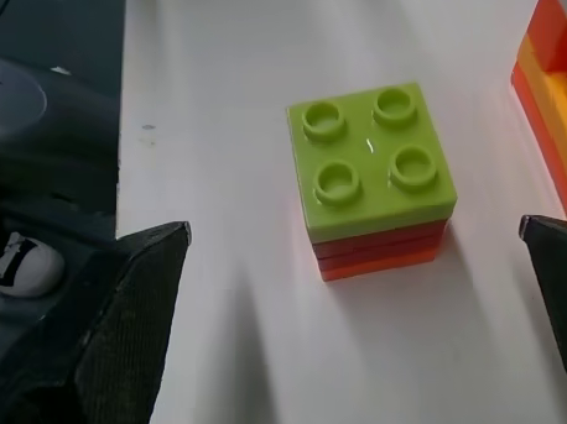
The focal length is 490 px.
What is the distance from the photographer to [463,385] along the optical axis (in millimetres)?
115

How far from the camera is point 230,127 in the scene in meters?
0.154

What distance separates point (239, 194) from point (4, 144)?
0.234 metres

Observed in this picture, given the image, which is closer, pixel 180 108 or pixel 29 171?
pixel 180 108

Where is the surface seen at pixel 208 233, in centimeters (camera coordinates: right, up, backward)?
(-2.1, -0.6, -14.0)

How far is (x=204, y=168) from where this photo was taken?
0.490 feet

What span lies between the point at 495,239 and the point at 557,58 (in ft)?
0.167

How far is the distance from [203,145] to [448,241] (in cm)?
7.9

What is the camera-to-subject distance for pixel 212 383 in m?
0.123

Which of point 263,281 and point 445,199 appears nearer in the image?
point 445,199

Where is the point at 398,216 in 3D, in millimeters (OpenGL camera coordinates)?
(24, -1, -100)

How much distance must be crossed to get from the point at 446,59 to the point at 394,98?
58mm

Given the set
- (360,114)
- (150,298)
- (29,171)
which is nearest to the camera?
(150,298)

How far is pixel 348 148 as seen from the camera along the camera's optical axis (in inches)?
4.16

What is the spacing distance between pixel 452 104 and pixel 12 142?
27.7 cm

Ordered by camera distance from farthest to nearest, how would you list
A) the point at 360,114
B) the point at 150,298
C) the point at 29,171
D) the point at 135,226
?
the point at 29,171 → the point at 135,226 → the point at 360,114 → the point at 150,298

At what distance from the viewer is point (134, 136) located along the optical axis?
157 millimetres

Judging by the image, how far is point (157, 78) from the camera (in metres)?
0.165

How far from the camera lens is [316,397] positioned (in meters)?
0.119

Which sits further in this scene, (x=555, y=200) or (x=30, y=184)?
(x=30, y=184)

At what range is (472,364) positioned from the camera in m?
0.116

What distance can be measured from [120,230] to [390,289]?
0.260ft

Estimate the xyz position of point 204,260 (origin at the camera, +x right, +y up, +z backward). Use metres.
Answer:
(-0.022, -0.013, -0.137)
